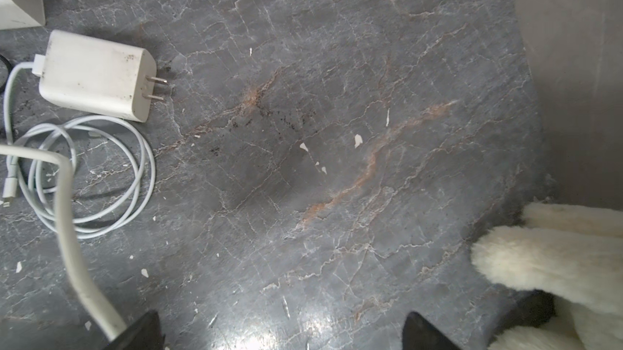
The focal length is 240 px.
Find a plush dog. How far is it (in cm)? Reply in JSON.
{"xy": [574, 266], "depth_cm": 16.5}
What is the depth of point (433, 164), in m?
0.22
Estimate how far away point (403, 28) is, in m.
0.22
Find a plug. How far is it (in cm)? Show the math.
Position in the image: (95, 75)
Opposite edges: (89, 112), (104, 40)
Size in pixels = sqrt((104 - 89)**2 + (112 - 40)**2) = 74 px
Real size ~ 4.7 cm
Distance from the camera = focal length * real size / size in pixels = 240 * 4.7 / 74 = 15.2 cm
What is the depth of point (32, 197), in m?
0.17
